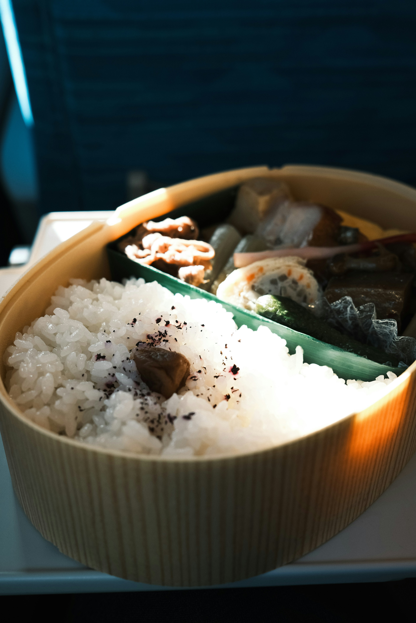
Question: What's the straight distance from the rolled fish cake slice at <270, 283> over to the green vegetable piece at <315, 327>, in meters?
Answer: approx. 0.032 m

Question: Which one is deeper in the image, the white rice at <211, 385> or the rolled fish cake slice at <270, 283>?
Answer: the rolled fish cake slice

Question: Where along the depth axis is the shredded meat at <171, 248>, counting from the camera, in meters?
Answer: approx. 0.295 m

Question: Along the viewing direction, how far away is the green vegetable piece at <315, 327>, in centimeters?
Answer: approx. 26.6 cm

